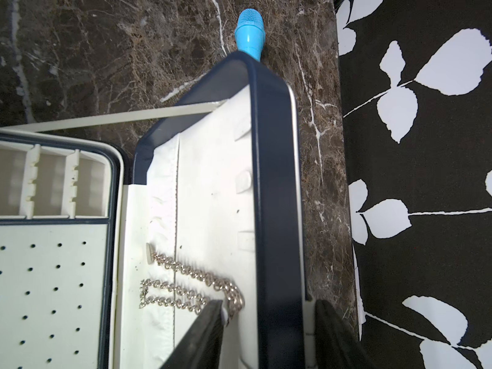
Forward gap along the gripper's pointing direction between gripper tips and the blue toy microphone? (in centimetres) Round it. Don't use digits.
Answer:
thirty-two centimetres
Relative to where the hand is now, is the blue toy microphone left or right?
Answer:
left
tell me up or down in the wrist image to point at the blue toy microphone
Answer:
up
